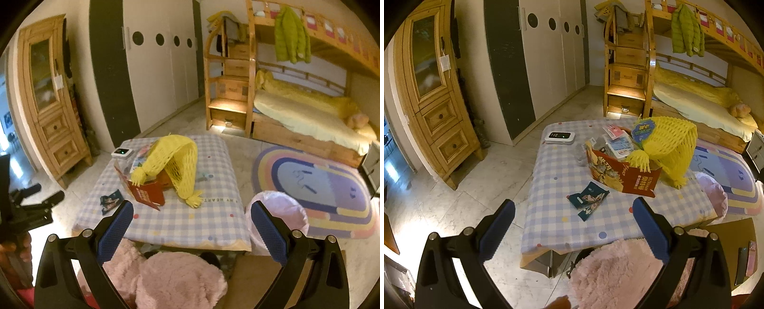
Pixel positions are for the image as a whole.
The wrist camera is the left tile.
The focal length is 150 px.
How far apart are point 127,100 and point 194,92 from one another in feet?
4.749

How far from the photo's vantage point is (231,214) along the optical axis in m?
0.330

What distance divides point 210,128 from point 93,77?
1330 millimetres

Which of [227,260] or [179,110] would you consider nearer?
[227,260]

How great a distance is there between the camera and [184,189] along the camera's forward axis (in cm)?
31.9

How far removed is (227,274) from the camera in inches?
19.88

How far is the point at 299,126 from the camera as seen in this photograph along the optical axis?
106.6cm

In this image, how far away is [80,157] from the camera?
1.070 m

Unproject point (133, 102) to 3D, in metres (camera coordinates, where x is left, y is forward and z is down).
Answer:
(0.593, 1.308, -0.601)

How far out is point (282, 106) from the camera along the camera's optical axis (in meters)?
1.165

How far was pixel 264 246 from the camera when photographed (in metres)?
0.373

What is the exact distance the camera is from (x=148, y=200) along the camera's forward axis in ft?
1.122

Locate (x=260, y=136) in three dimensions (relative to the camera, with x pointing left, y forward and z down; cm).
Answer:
(-69.1, 134.9, -25.3)

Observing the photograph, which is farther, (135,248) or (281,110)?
(281,110)

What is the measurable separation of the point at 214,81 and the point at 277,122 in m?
0.812

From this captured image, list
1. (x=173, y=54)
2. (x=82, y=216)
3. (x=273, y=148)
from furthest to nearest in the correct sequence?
(x=173, y=54) > (x=273, y=148) > (x=82, y=216)

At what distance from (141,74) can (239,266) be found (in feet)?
5.475
